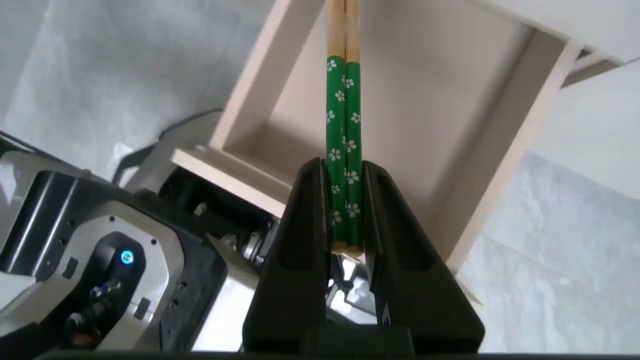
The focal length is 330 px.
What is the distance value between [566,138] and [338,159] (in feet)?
2.224

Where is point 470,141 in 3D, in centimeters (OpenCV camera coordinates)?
(24.9, -6.1, 53.3)

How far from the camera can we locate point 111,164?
1.045 meters

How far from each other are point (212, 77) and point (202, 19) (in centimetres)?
17.4

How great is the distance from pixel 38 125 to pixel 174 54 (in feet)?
1.720

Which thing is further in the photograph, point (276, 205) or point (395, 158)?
point (395, 158)

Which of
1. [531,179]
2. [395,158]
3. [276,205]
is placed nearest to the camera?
[276,205]

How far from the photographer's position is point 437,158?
1.777ft

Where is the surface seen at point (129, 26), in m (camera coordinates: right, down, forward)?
(-0.583, -0.470, 0.998)

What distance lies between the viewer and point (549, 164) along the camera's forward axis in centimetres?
86.0

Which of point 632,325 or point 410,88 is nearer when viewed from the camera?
point 410,88

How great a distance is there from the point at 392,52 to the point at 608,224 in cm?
78.2

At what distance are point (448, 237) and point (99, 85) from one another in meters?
1.110

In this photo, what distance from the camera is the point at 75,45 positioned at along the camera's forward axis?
3.346 ft

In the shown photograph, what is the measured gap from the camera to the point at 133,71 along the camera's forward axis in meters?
1.007

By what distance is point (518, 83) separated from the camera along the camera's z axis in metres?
0.482

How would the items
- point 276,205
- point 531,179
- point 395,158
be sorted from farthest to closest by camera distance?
point 531,179, point 395,158, point 276,205

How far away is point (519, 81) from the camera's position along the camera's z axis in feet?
1.582

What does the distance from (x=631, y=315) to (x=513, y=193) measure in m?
0.448

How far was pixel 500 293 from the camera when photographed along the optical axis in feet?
2.978

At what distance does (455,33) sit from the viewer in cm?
53.1

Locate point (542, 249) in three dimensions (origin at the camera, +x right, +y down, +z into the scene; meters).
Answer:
(0.608, 0.193, 0.878)

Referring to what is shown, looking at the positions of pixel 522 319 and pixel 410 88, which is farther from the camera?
pixel 522 319
